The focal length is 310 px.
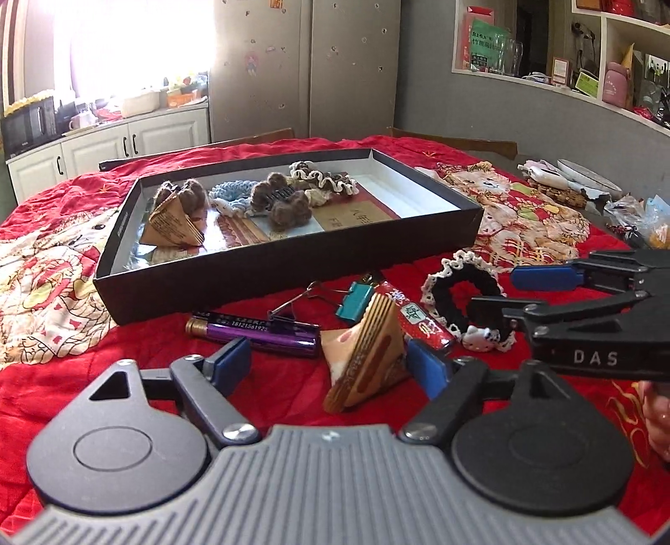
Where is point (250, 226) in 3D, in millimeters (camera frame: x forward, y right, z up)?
(286, -77, 38)

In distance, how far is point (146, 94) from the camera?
132.4 centimetres

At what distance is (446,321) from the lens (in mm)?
190

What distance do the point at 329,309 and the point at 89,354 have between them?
0.170 m

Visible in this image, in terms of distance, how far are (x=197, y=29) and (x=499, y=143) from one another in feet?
6.240

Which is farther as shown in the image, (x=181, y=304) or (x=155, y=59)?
(x=155, y=59)

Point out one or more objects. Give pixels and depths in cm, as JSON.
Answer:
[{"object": "black tray", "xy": [293, 268], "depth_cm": 21.2}, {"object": "pale blue scrunchie", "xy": [230, 197], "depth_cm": 31.5}, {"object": "brown-and-cream frilled scrunchie", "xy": [325, 178], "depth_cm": 31.8}, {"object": "tan pyramid-shaped paper packet", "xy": [364, 361], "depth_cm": 13.7}]

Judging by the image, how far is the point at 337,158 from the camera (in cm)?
40.9

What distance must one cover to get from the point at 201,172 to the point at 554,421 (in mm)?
393

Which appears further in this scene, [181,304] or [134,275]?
[181,304]

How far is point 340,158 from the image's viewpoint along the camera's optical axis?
41.1 cm

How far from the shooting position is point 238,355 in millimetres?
127

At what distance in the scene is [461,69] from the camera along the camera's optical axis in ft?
3.500

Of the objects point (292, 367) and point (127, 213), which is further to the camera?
point (127, 213)

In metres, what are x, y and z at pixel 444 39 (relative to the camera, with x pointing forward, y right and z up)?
(1.082, 0.516, 1.039)

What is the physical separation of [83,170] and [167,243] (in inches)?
67.46

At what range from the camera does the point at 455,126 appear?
120.9 centimetres

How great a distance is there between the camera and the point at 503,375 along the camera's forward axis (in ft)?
0.288
